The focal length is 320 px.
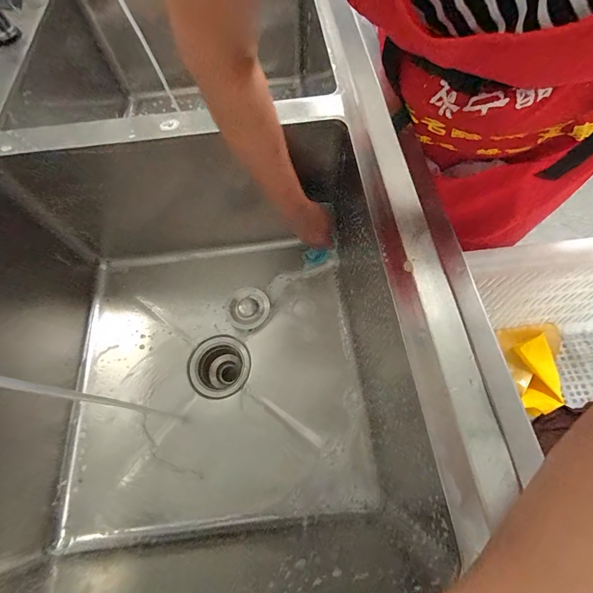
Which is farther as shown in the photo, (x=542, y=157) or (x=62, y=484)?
(x=62, y=484)

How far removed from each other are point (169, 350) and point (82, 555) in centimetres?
31.8

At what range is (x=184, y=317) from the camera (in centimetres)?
63.5

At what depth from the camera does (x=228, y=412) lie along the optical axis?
55.0cm

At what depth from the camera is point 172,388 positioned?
22.49 inches

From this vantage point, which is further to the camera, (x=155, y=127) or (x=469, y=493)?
(x=155, y=127)

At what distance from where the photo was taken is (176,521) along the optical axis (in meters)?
0.477

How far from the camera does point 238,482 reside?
50.1 cm

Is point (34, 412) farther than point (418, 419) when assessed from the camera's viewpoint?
Yes

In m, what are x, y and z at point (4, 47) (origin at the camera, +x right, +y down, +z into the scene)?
(-0.501, -0.427, 0.544)

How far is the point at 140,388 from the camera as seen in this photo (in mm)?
567

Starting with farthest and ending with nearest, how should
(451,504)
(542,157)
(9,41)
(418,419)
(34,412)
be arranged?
1. (9,41)
2. (34,412)
3. (542,157)
4. (418,419)
5. (451,504)

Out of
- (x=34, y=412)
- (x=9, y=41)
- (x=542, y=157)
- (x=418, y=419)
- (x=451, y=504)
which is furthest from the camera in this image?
(x=9, y=41)

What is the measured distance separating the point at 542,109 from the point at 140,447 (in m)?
0.694

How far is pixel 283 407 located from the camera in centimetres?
55.7

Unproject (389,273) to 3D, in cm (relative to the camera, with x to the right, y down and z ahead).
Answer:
(9.7, -2.4, 33.1)

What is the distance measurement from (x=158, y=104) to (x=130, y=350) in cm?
74.1

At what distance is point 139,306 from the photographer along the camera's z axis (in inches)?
25.04

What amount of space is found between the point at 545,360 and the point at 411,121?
64.0 centimetres

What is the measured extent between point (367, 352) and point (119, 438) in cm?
43.6

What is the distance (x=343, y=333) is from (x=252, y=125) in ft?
1.213

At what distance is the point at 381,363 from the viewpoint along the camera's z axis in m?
0.411

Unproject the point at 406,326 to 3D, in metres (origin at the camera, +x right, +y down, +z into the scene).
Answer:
(0.107, 0.029, 0.308)
